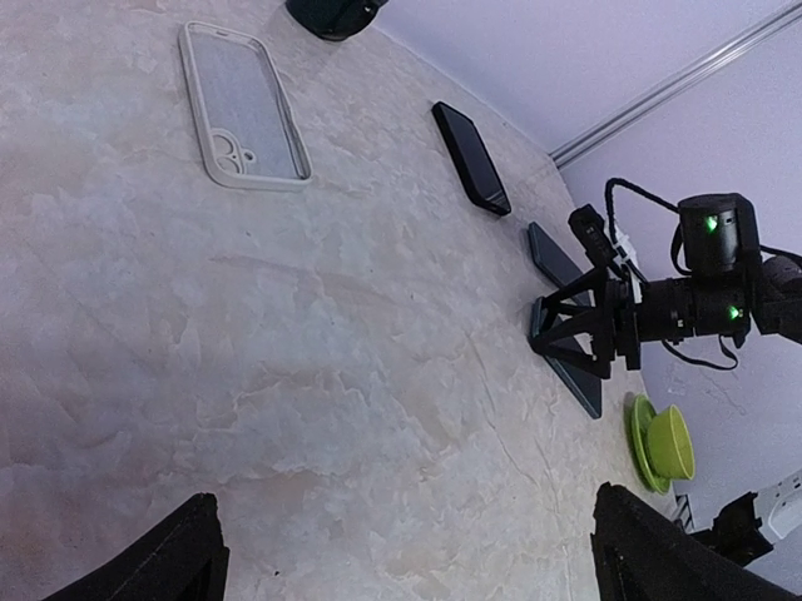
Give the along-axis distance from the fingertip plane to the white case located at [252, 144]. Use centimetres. 21.4 centimetres more.
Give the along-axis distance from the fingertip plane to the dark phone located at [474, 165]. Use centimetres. 42.6 centimetres more.
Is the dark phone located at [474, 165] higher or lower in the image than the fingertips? The dark phone located at [474, 165] is higher in the image.
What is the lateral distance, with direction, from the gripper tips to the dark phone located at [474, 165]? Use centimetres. It's 8.0 centimetres right.
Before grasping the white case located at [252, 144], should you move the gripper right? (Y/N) N.
